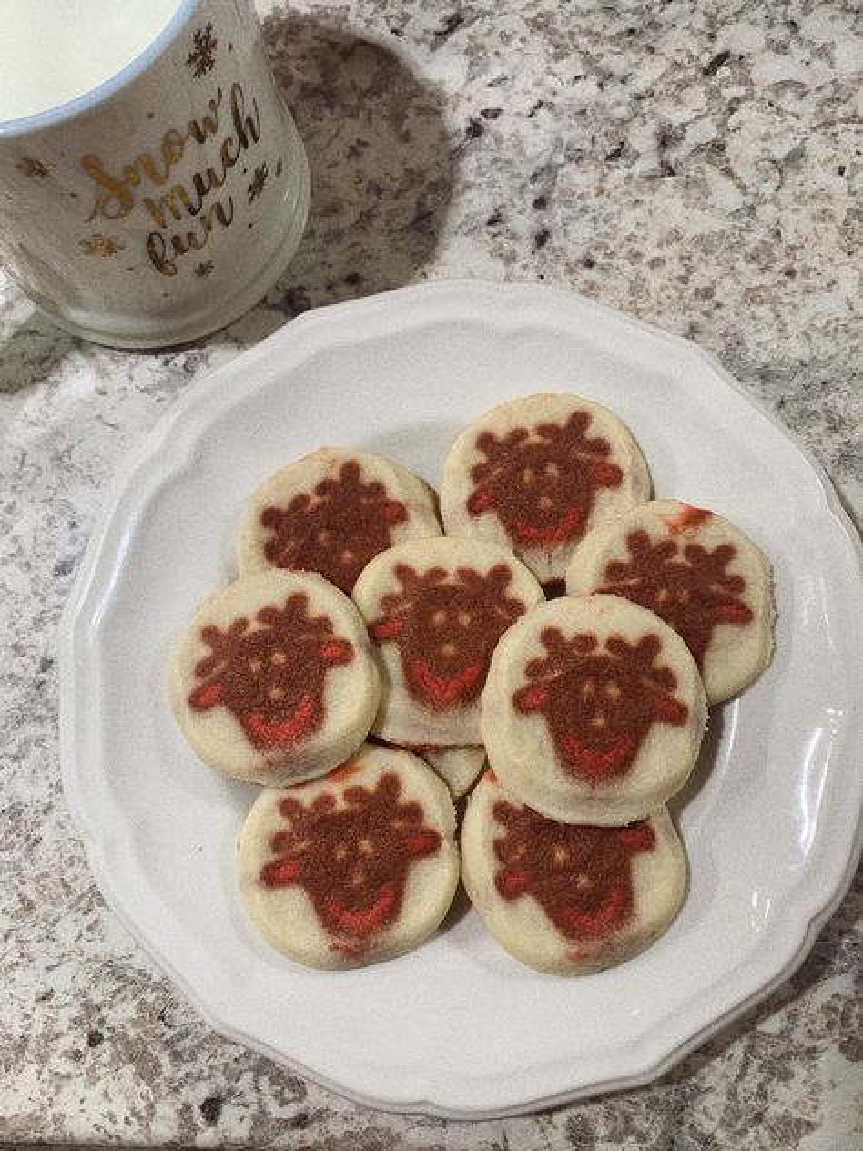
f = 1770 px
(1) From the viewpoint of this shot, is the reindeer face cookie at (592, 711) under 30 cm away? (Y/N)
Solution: N
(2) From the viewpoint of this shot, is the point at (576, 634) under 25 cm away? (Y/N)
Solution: N
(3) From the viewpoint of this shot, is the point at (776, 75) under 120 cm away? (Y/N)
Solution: Y
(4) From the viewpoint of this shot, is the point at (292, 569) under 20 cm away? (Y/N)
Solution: N
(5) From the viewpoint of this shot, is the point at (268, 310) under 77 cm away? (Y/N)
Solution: Y
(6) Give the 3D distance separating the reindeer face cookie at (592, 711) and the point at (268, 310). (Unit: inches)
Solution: 6.7
